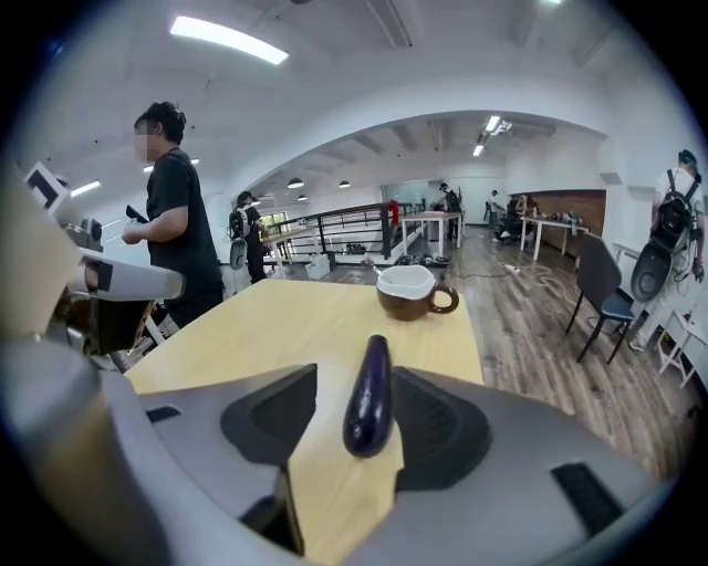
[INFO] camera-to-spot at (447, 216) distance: 2.7 metres
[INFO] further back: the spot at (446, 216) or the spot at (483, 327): The spot at (446, 216)
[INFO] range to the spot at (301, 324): 0.3 metres
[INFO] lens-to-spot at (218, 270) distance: 0.7 metres
